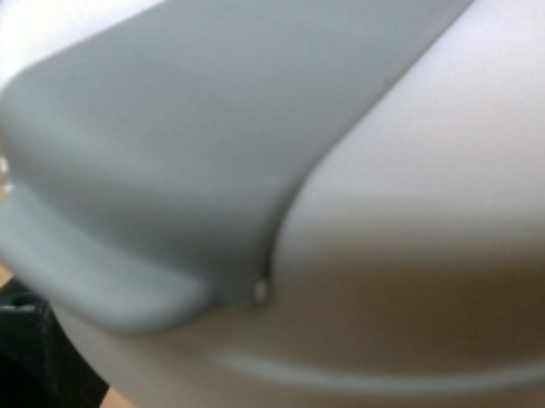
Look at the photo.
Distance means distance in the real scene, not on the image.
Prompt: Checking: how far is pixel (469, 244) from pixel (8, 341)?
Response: Somewhere around 6.3 centimetres.

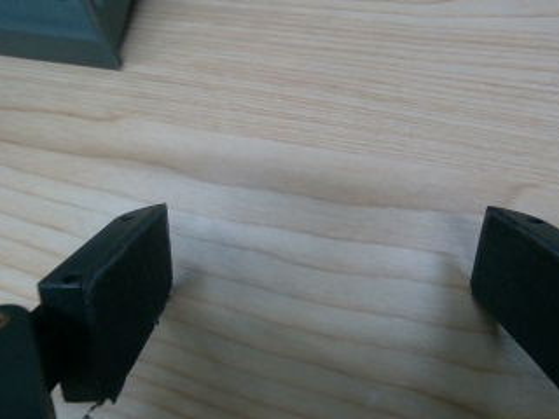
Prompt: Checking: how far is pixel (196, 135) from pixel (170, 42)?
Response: Somewhere around 4.9 centimetres.

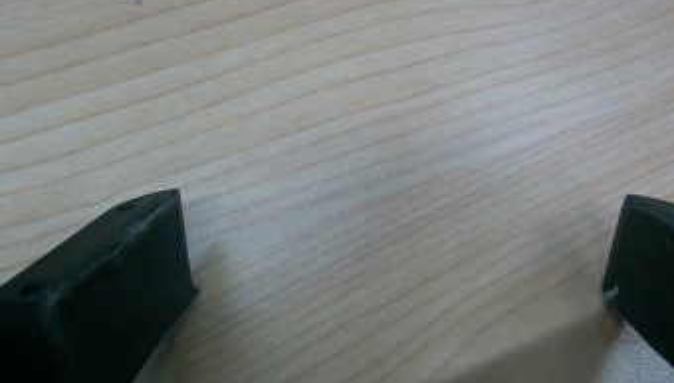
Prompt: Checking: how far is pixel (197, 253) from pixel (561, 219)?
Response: Somewhere around 10.6 centimetres.

